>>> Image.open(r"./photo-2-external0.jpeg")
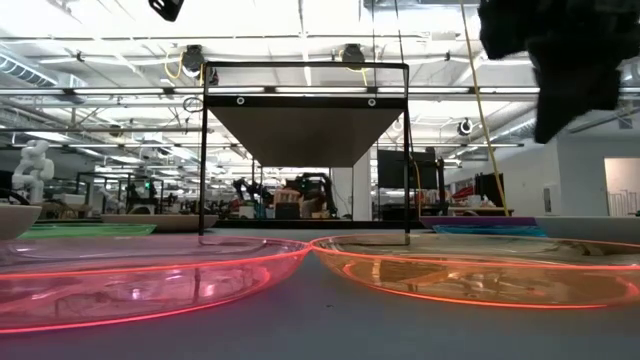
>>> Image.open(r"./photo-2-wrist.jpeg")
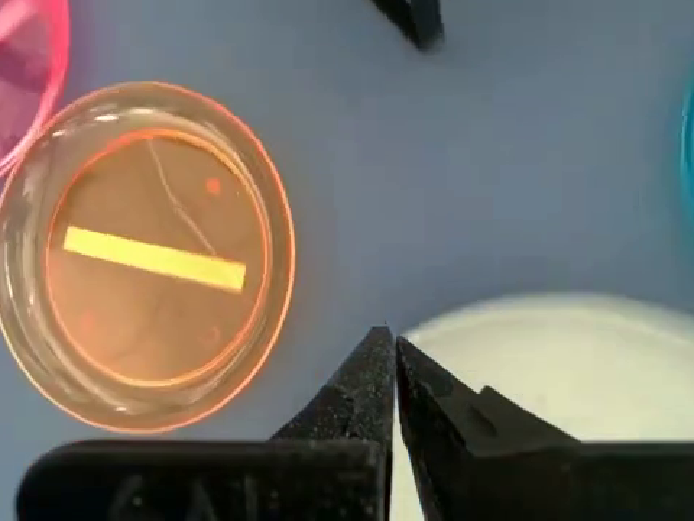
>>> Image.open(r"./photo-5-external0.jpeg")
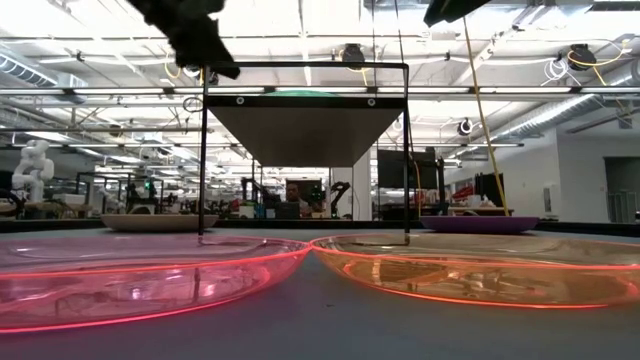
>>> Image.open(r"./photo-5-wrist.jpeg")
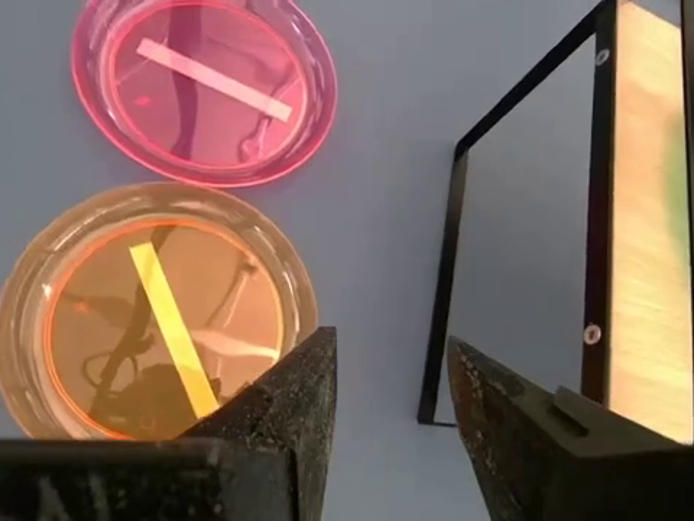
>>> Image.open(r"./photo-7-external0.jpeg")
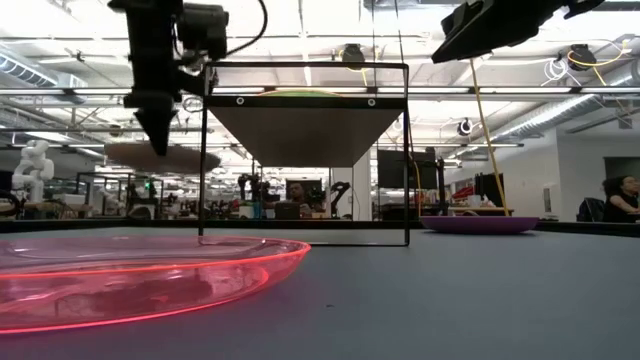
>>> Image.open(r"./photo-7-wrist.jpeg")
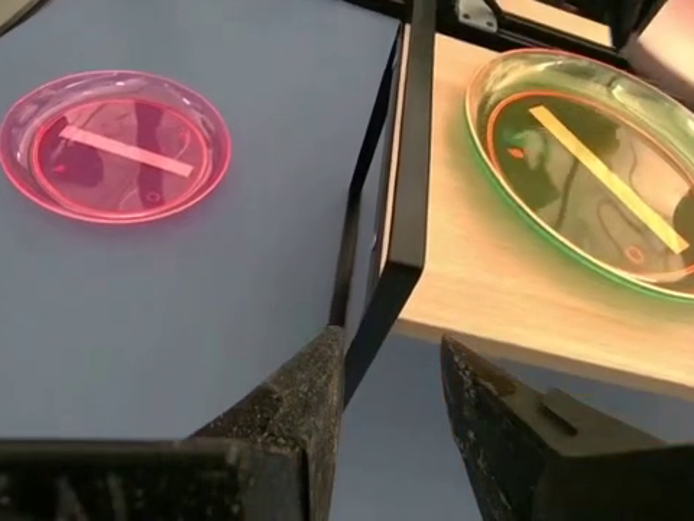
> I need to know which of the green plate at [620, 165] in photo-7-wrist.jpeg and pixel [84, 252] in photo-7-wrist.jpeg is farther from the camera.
Pixel [84, 252] in photo-7-wrist.jpeg.
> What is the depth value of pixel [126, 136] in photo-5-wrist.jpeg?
26.4 centimeters.
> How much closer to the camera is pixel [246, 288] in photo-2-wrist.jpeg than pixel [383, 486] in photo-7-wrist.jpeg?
5.9 centimeters.
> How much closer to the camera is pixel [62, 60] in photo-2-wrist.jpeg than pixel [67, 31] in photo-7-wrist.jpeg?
17.6 centimeters.
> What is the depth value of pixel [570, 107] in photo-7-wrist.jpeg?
25.6 centimeters.
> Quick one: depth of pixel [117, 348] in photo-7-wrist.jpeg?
27.0 centimeters.
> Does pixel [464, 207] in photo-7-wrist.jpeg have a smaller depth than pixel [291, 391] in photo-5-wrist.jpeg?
No.
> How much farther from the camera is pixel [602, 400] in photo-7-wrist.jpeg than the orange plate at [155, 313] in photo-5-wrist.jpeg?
8.1 centimeters.
